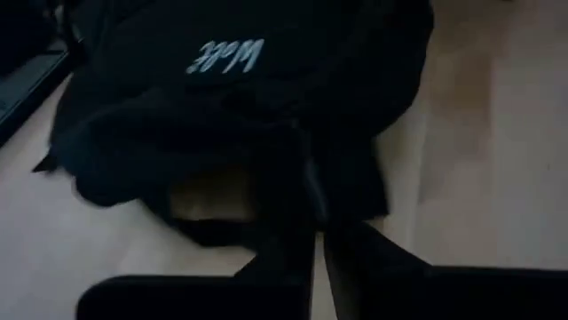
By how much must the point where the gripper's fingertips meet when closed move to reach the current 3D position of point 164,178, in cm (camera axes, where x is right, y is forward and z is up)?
(-9.0, 7.9, 0.9)

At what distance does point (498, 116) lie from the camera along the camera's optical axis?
0.223m

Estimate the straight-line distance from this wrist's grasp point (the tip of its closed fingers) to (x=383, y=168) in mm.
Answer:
134

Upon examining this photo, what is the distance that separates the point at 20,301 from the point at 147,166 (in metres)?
0.188

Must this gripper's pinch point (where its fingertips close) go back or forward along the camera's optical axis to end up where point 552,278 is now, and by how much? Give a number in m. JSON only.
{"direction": "back", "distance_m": 0.075}

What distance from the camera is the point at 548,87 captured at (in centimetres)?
22.4

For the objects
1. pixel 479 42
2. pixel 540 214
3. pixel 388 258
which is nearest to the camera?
pixel 388 258

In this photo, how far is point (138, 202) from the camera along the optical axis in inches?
10.73

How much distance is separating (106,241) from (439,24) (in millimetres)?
386

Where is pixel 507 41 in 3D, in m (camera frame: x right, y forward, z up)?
(0.201, 0.258, 0.111)

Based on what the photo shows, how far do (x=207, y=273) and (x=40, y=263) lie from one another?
0.573 feet

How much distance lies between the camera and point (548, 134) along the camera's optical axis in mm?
205

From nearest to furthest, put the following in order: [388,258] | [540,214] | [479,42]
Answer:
[388,258], [540,214], [479,42]

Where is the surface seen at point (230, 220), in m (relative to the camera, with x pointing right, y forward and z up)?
(-0.043, 0.223, -0.044)

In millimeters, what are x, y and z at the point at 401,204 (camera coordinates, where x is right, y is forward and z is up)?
(83, 207, -30)

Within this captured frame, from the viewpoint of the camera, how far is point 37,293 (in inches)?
9.67

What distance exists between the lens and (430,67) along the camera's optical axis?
26.6cm

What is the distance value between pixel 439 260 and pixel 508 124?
12.2 centimetres

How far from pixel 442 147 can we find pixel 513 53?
0.117 meters

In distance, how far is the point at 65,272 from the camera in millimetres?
250

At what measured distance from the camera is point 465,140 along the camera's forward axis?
22.0cm

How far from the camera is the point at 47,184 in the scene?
0.321 m

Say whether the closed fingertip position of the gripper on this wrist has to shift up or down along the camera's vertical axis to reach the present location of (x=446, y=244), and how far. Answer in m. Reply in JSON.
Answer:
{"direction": "down", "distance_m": 0.033}

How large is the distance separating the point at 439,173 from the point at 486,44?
146mm

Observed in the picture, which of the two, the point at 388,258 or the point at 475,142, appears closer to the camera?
the point at 388,258

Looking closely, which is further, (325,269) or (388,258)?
(325,269)
